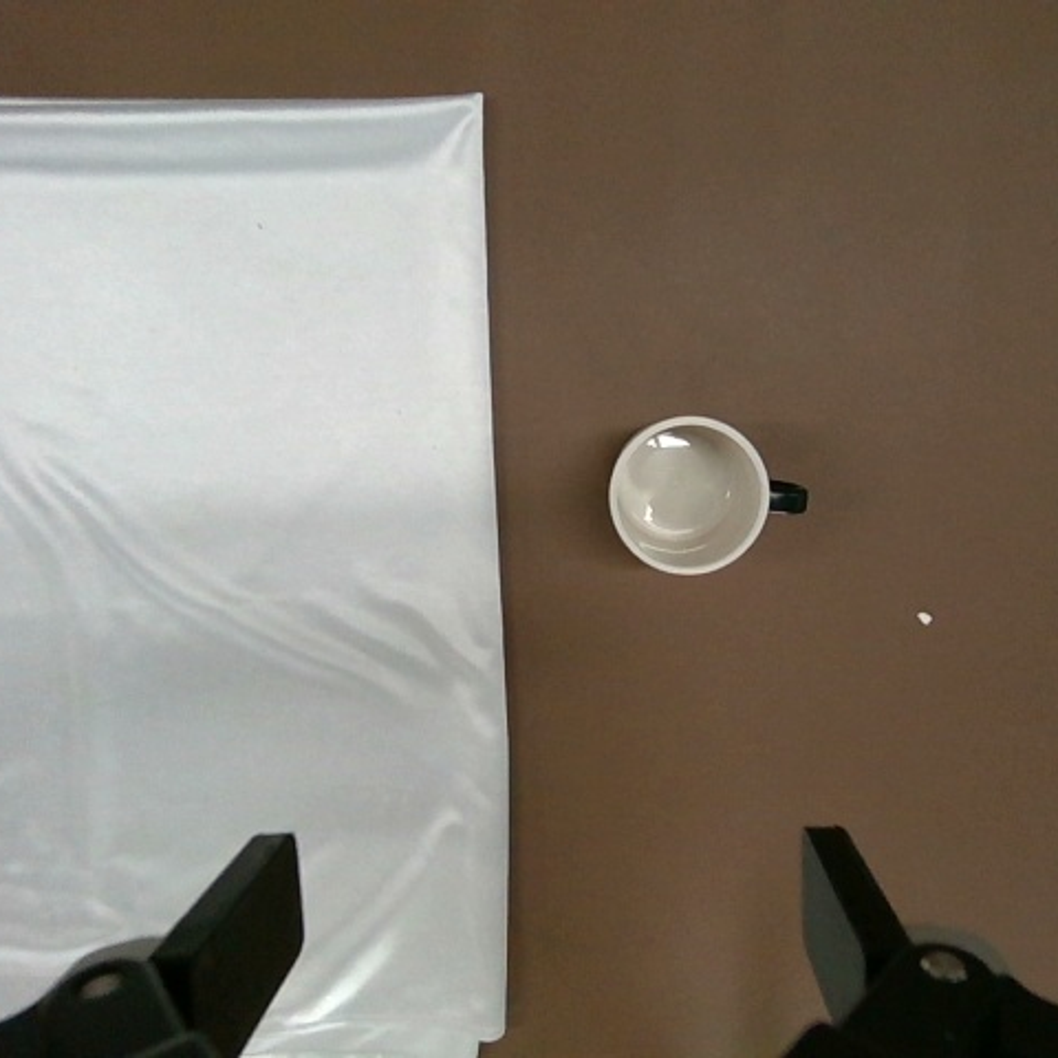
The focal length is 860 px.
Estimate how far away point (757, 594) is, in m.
0.603
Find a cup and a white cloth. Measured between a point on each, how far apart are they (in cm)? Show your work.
Cup: pixel (695, 494), depth ≈ 58.8 cm
White cloth: pixel (199, 589), depth ≈ 59.4 cm
Offset across the image ≈ 35.2 cm
Depth offset = 59.4 − 58.8 = 0.6 cm
Straight-line distance = √(offset across the image² + depth offset²) = √(35.2² + 0.6²) = 35.2 cm
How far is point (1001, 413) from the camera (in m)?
0.583
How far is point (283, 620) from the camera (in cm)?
59.9
